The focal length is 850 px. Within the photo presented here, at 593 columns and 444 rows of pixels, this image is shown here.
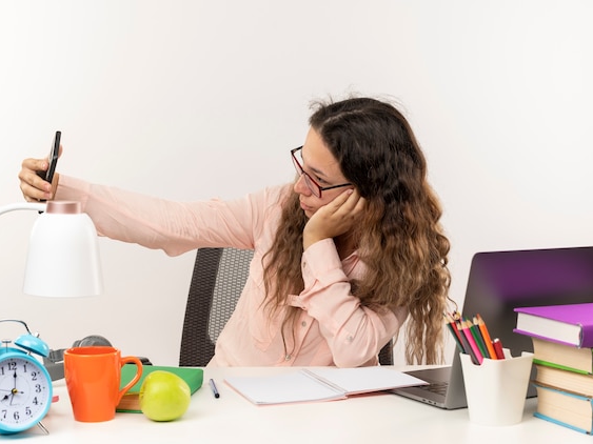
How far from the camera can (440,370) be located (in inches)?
68.8

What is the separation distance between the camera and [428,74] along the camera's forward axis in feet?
10.4

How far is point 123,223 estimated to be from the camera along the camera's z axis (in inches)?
80.6

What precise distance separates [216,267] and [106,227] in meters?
0.42

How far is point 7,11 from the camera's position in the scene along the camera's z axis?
2861mm

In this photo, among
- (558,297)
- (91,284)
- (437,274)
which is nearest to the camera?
(91,284)

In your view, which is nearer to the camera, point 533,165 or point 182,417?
point 182,417

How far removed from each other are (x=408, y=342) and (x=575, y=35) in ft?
5.52

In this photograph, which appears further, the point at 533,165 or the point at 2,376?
the point at 533,165

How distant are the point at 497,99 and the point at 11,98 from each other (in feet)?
5.83

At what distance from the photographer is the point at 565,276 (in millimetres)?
1504

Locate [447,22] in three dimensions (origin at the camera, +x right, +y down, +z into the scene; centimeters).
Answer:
(57, -75, 320)

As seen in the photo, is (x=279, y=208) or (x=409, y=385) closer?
(x=409, y=385)

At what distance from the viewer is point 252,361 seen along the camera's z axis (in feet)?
7.05

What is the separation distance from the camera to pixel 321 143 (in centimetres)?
205

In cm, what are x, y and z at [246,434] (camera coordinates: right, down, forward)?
(-7, 32, 128)

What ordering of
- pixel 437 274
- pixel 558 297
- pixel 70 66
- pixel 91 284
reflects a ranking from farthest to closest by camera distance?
1. pixel 70 66
2. pixel 437 274
3. pixel 558 297
4. pixel 91 284

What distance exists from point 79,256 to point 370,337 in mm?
890

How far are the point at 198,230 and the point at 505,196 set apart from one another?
149 centimetres

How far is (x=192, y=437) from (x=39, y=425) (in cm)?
23

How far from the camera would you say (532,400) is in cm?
154

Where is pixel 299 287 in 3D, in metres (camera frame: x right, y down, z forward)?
(0.01, 0.16, 2.11)

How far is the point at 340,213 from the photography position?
2013 mm
